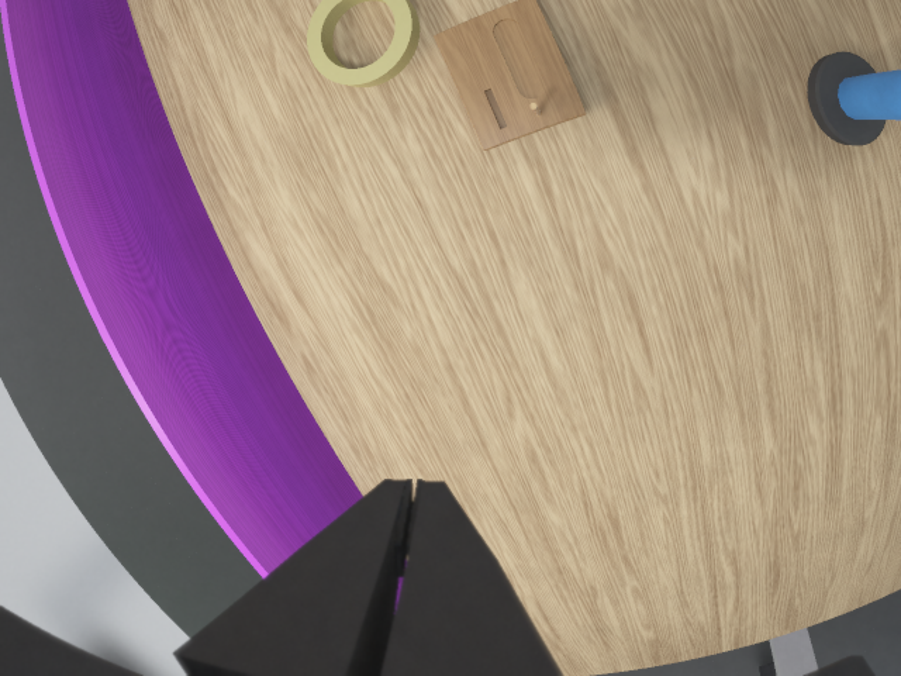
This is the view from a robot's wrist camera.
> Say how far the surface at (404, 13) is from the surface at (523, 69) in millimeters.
119 millimetres
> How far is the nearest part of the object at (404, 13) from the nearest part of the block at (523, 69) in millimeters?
20 millimetres
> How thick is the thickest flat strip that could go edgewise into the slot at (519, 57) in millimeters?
25 millimetres
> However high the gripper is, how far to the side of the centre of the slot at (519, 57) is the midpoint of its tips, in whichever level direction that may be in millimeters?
160 millimetres
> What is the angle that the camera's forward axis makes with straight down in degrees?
27°
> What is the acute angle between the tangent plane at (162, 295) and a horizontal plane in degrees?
90°
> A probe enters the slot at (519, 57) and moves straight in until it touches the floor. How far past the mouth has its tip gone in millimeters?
4 millimetres
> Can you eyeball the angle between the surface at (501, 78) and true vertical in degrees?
89°
